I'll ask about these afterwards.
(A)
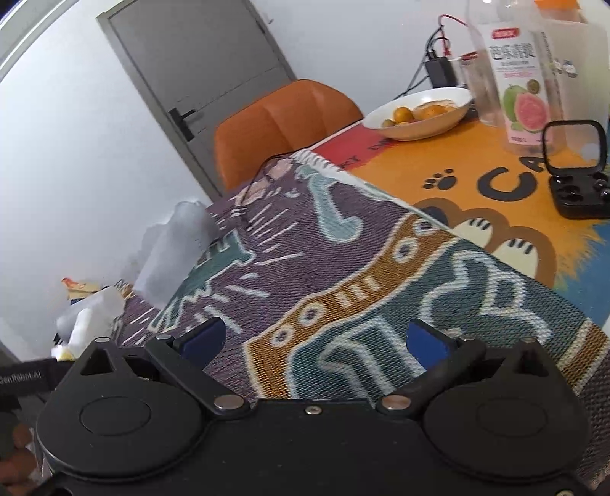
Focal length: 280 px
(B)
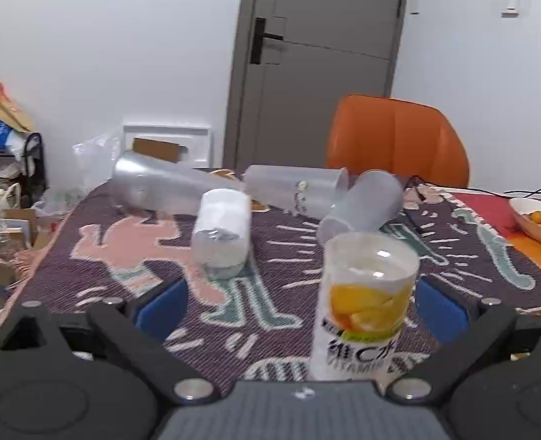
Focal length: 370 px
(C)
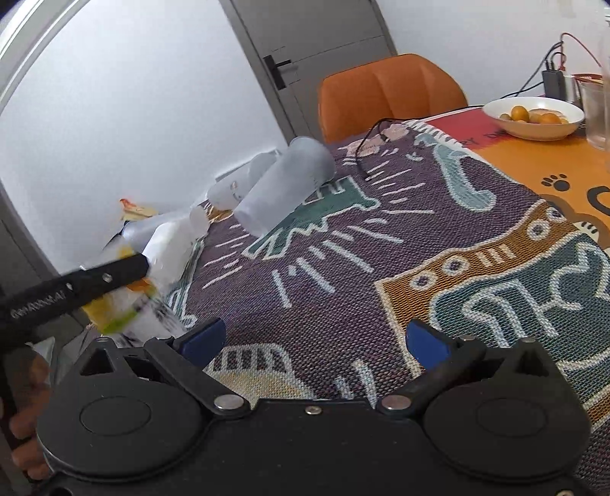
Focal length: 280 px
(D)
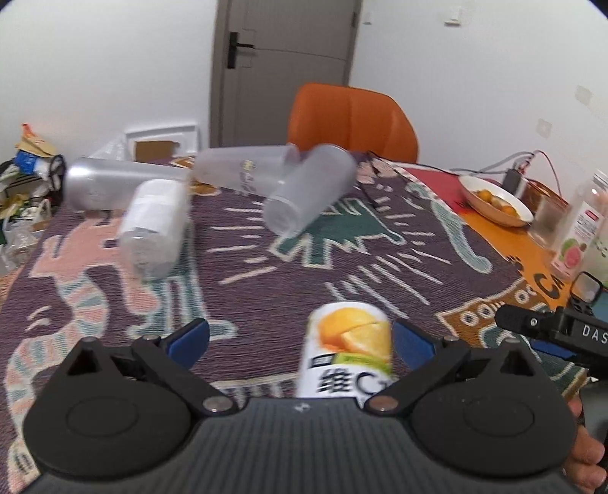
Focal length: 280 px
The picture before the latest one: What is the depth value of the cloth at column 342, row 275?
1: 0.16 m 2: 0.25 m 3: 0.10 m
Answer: 2
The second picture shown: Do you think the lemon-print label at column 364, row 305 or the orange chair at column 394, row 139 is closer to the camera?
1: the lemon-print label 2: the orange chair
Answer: 1
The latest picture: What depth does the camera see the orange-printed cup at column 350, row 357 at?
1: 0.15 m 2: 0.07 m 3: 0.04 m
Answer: 1
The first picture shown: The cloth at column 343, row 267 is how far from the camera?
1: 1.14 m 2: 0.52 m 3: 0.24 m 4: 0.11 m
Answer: 3
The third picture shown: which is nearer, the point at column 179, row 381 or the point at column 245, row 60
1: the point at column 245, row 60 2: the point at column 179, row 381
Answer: 2
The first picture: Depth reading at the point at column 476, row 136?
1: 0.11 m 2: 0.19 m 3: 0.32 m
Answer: 3
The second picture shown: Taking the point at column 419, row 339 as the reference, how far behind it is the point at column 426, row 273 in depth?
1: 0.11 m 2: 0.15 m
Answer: 1
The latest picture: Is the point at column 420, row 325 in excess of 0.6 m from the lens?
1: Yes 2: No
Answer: 2
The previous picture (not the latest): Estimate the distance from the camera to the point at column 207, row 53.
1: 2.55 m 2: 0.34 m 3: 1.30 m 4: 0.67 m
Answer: 3
